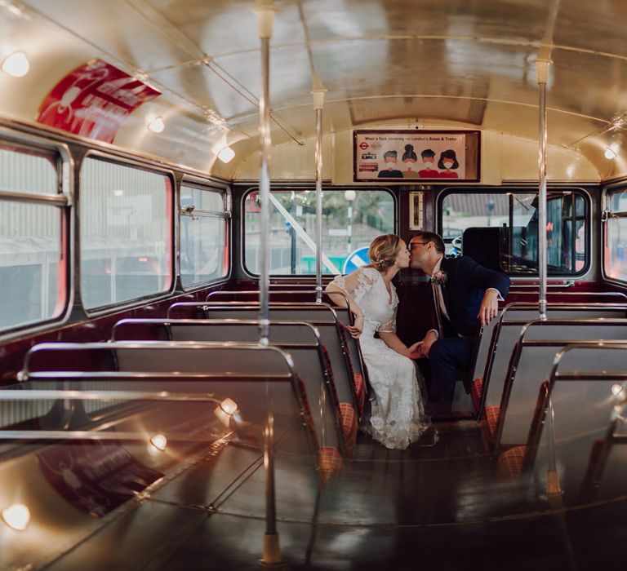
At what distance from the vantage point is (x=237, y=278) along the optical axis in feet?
24.7

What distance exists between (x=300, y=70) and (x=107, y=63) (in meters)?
1.31

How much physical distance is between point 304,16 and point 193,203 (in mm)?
2953

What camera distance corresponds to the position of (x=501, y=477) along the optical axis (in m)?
3.60

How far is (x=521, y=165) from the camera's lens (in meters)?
7.20

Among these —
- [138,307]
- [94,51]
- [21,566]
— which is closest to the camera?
[21,566]

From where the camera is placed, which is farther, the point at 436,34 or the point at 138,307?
the point at 138,307

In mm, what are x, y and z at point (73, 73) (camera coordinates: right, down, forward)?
(-1172, -1036, 3791)

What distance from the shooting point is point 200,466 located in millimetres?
3104

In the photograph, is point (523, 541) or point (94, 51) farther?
point (94, 51)

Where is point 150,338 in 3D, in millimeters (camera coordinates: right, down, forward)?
(-1043, 343, 4965)

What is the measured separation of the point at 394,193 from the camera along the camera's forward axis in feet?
23.8

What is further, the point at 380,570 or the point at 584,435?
the point at 584,435

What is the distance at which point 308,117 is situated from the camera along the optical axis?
6.31m

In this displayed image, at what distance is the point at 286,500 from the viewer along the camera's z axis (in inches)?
118

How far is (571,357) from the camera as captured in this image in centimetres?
405

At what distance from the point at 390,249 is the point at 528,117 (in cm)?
161

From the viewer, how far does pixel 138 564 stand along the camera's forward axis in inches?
101

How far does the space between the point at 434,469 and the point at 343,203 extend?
371 centimetres

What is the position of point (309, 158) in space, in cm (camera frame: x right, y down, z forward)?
(-3, -120, 733)

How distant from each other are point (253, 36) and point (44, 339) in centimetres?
182

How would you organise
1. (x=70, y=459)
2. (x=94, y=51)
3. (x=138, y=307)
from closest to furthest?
(x=70, y=459)
(x=94, y=51)
(x=138, y=307)

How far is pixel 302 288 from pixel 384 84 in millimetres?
2443
